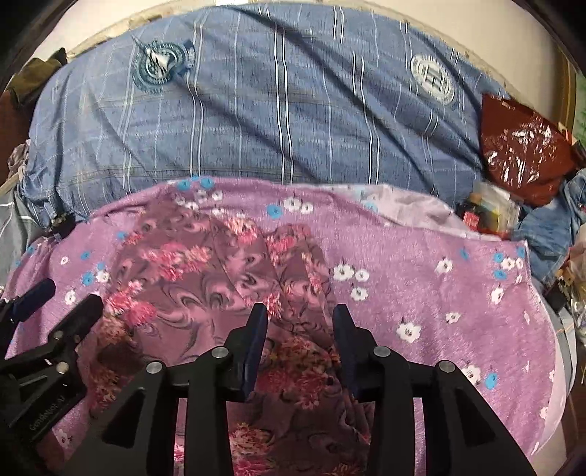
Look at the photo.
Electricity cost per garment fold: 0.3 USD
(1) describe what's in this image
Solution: Black gripper fingers reach toward a dark maroon floral garment lying on a lighter mauve floral cloth, with blue fabric behind it.
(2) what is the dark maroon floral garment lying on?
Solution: a lighter mauve floral cloth
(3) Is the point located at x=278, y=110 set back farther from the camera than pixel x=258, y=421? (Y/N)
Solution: Y
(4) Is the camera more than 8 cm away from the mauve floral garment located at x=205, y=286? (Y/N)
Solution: Y
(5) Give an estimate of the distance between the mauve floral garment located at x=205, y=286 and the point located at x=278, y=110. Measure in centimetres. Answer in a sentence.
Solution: It comes to 30.1 cm.
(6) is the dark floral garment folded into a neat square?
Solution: No, it's lying loose and rumpled.
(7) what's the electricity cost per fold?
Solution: It's 0.3 USD per garment fold.
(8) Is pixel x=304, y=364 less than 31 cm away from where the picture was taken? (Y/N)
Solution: Y
